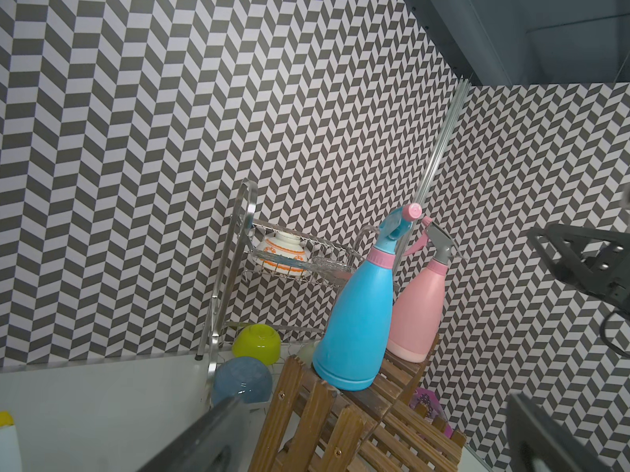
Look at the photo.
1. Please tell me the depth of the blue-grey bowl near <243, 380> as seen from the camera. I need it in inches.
The blue-grey bowl near <243, 380> sits about 20.1 inches away.
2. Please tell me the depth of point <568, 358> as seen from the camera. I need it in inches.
Point <568, 358> sits about 20.6 inches away.
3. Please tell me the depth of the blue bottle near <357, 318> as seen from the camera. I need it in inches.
The blue bottle near <357, 318> sits about 10.9 inches away.
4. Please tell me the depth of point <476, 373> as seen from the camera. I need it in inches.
Point <476, 373> sits about 26.3 inches away.
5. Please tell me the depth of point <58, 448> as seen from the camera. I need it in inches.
Point <58, 448> sits about 16.6 inches away.
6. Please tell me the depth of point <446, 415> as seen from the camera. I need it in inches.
Point <446, 415> sits about 28.1 inches away.
